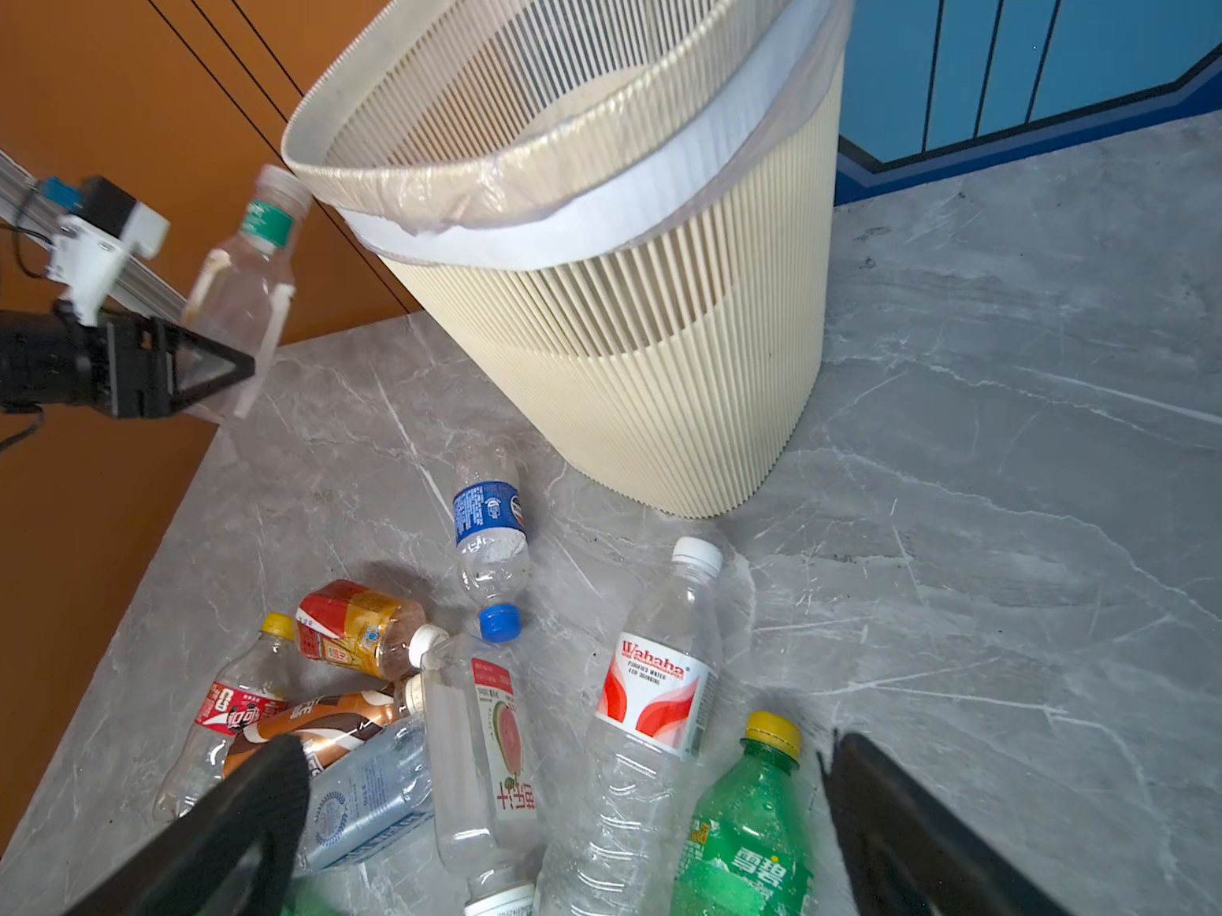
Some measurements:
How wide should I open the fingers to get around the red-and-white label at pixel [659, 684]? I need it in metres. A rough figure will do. About 0.06 metres, judging by the image.
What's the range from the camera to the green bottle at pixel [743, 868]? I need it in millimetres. Around 255 millimetres.
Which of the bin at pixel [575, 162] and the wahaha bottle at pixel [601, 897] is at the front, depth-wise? The bin is closer.
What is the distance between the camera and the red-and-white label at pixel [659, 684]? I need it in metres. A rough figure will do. 0.30 metres from the camera.
